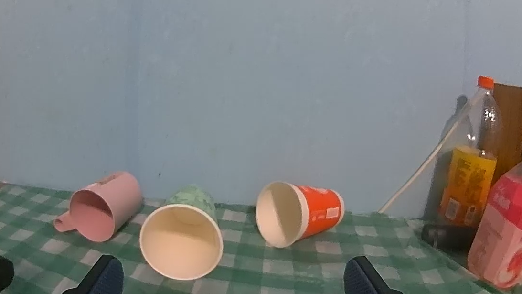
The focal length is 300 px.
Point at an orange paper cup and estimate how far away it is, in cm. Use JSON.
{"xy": [290, 212], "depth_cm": 37.8}
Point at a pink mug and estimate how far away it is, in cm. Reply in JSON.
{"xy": [93, 207], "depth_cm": 37.6}
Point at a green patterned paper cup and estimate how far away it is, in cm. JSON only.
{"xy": [181, 237], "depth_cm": 34.4}
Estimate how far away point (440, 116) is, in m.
0.399
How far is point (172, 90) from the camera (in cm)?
42.2
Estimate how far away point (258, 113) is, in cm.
42.5
